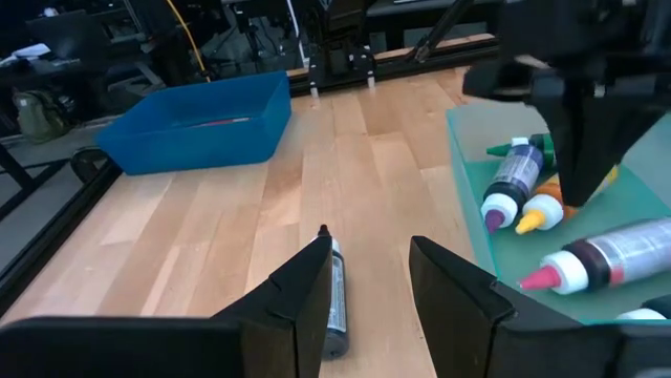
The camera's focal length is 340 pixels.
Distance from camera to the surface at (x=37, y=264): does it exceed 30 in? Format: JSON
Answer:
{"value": false}
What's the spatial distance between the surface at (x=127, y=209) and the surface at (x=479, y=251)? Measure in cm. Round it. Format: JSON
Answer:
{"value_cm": 42}
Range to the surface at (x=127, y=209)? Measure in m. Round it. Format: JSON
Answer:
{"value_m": 0.44}
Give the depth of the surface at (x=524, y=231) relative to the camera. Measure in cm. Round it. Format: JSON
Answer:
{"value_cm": 28}
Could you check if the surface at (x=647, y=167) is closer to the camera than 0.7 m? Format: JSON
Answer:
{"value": true}
